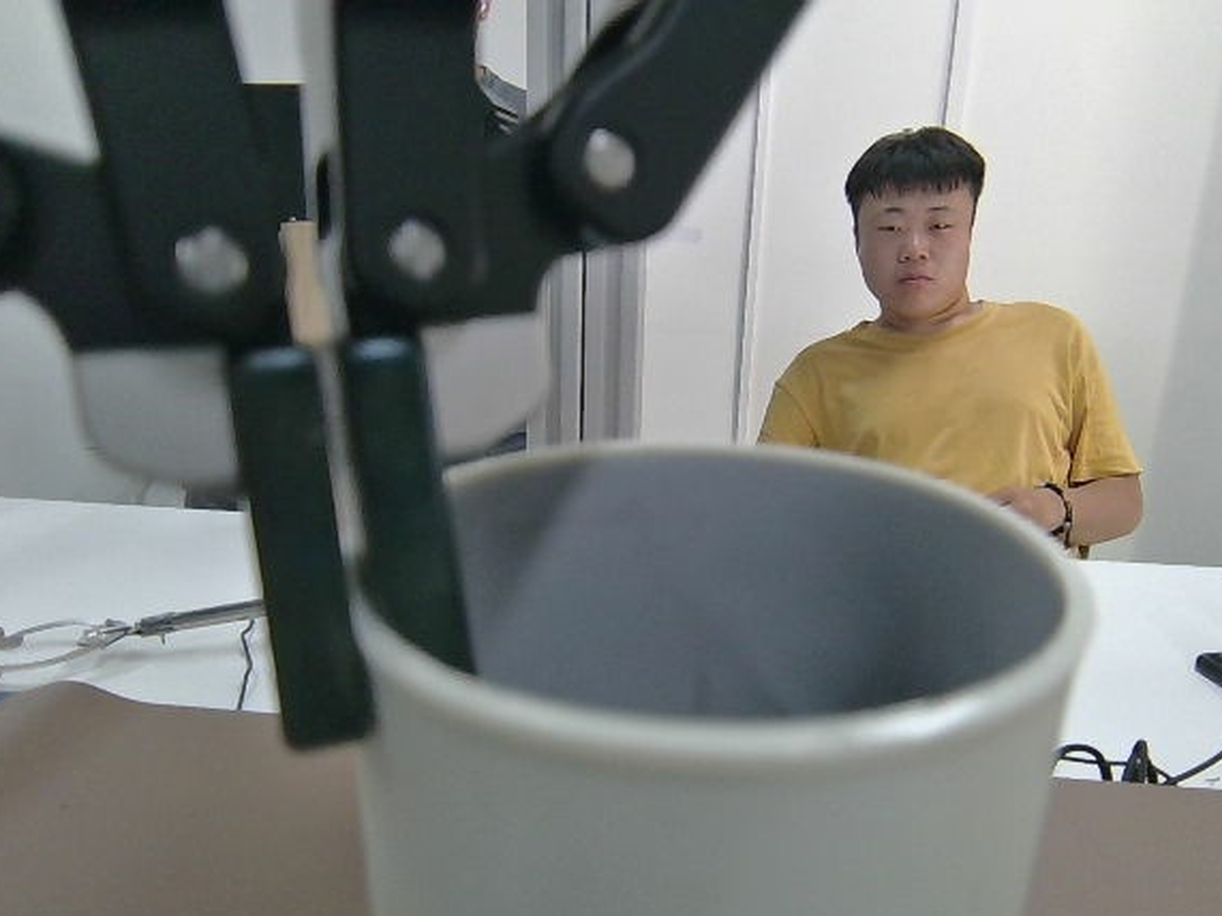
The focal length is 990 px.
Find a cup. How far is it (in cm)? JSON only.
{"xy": [732, 780], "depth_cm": 8.8}
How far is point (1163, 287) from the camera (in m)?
2.330
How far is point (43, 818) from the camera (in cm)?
54.4
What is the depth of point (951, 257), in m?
1.517
